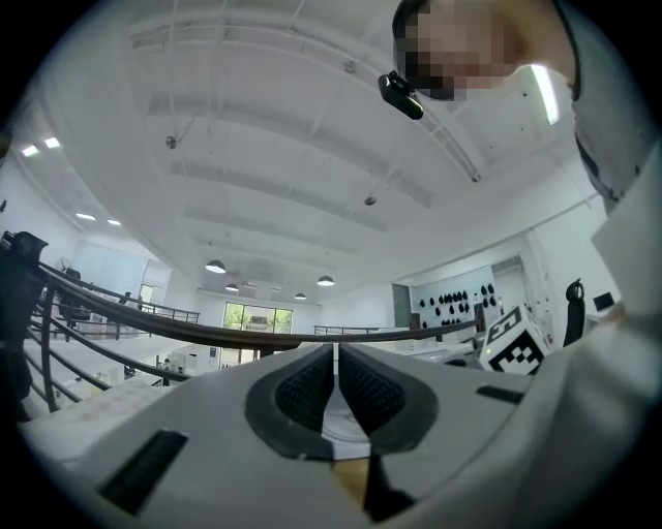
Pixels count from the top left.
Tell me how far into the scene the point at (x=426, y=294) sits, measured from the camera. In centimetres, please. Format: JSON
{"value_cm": 484.6}
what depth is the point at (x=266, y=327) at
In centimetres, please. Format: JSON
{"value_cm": 607.1}
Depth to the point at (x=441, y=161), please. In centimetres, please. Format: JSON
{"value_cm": 218.6}
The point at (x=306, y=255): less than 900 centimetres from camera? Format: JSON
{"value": true}
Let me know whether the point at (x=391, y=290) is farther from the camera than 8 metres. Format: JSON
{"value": false}
